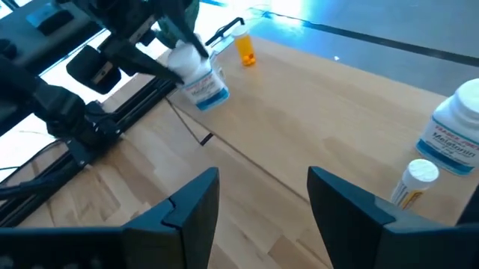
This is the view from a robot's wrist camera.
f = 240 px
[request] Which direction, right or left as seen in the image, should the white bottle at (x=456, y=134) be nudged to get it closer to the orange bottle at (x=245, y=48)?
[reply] left
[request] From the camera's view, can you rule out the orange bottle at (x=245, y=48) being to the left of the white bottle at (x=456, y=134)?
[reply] no
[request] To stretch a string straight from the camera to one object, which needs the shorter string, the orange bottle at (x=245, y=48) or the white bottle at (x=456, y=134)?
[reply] the white bottle
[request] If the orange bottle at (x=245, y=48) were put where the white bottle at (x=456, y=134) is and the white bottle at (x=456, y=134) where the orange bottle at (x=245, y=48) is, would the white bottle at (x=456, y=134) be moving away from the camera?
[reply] yes
